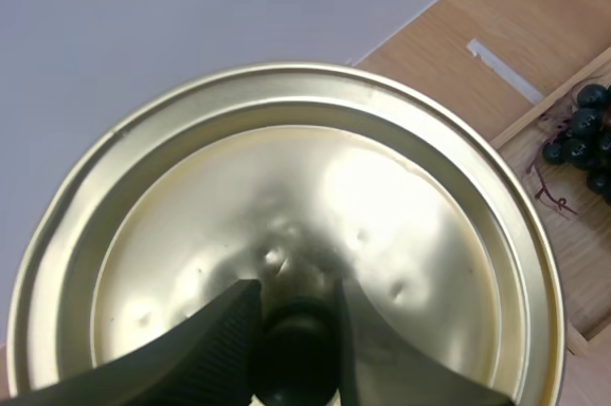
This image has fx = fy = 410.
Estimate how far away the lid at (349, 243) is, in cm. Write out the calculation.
Physical size: about 16.2 cm
Endpoints: (43, 218), (553, 261)
Size in pixels = sqrt((553 - 43)^2 + (261 - 218)^2) = 512 px
Depth = focal length * physical size / size in pixels = 410 * 16.2 / 512 = 13.0 cm
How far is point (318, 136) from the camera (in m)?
0.138
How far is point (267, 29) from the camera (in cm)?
42.1
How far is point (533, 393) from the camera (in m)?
0.126
